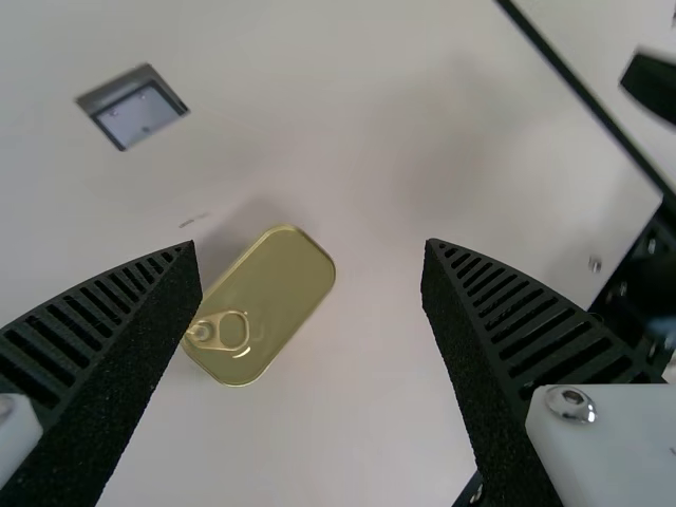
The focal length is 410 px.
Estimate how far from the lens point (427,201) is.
Roughly 0.357 metres
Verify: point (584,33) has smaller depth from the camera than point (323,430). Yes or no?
No
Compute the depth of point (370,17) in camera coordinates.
Roughly 0.390 metres
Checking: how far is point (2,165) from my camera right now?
Roughly 0.268 metres
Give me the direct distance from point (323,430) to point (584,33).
Roughly 0.526 metres
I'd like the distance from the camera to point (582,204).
Roughly 0.413 metres
